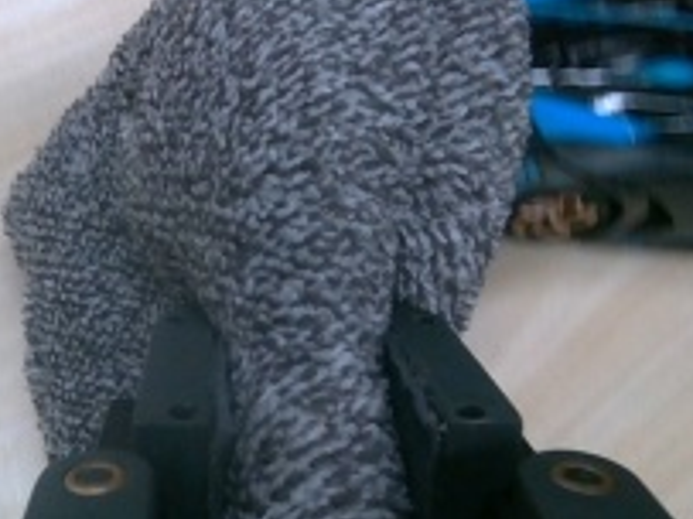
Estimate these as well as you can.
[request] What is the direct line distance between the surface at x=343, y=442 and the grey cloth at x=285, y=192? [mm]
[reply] 28 mm
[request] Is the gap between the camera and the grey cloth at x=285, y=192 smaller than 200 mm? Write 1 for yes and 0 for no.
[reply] 1
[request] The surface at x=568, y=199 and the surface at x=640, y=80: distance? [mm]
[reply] 28 mm
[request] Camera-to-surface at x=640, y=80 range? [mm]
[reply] 163 mm
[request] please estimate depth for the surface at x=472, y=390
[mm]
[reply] 72 mm
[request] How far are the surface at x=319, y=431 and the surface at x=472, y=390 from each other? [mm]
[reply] 15 mm
